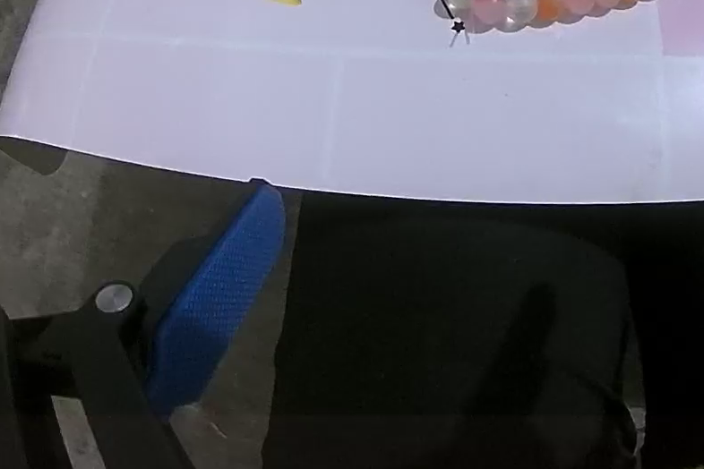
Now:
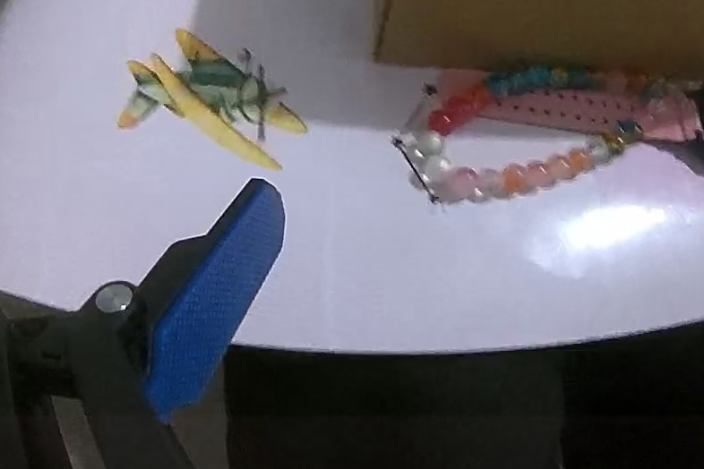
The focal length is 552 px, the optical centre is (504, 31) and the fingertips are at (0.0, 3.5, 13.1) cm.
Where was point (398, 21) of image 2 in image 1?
out of view
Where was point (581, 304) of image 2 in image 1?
[625, 158]
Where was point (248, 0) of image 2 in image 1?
out of view
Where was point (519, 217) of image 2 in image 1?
[558, 49]
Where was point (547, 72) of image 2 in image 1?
out of view
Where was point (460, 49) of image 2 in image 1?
out of view
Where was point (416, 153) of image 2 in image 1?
out of view
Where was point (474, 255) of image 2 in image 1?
[499, 93]
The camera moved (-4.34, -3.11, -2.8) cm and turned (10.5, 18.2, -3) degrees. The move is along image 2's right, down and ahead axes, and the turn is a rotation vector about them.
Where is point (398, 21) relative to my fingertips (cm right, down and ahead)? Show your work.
Match in image 1: out of view, so can't triangulate
Depth by eye ≈ 19.4 cm
Right of the camera = (x - centre x) * depth / focal length = (398 - 504) * 19.4 / 552 = -3.7 cm
Down from the camera = (y - centre y) * depth / focal length = (21 - 31) * 19.4 / 552 = -0.4 cm
Offset = (right, down, depth) - fingertips = (-3.7, -0.4, 19.4) - (0.0, 3.5, 13.1) = (-3.7, -3.9, 6.3) cm
Between the fingers? no
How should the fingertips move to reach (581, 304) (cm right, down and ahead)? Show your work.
Match in image 1: (625, 158)
Lens distortion: noticeable, but triangulation still works here
Corrected for the turn = (625, 158) rotated by (-10.5, -18.2, 3) degrees = (439, 270)
Parallax in x = 439 - 581 = -142 px
Pixels from centre = 439 - 504 = -65 px
Depth = (focal length * move right - pixels from centre * move ahead) / parallax = (552 * (-4.34) - (-65) * (-2.8)) / (-142) = (-2395.68 - 182) / (-142) = -2577.68 / (-142) = 18.2 cm
Right of the camera ≈ 2.8 cm
Down from the camera ≈ 10.0 cm
Offset = (right, down, depth) - fingertips = (2.8, 10.0, 18.2) - (0.0, 3.5, 13.1) = (2.8, 6.5, 5.1) cm
Between the fingers? no
